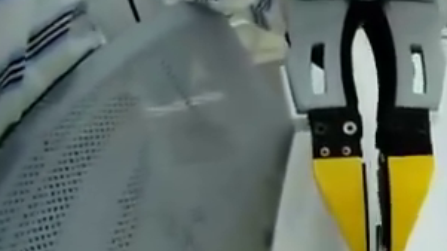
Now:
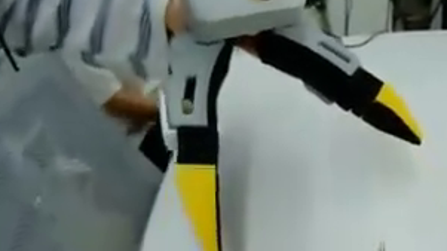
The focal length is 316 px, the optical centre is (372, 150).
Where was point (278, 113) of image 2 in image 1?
hidden
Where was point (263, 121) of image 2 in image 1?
hidden
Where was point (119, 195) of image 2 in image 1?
[262, 132]
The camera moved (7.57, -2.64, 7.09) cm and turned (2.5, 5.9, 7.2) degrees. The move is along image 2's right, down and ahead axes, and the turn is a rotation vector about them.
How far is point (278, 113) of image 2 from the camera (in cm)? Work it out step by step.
Same point in image 1: hidden, so can't triangulate
Depth ~ 30.5 cm
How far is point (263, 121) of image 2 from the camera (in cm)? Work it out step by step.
Same point in image 1: hidden, so can't triangulate
Depth ~ 29.6 cm
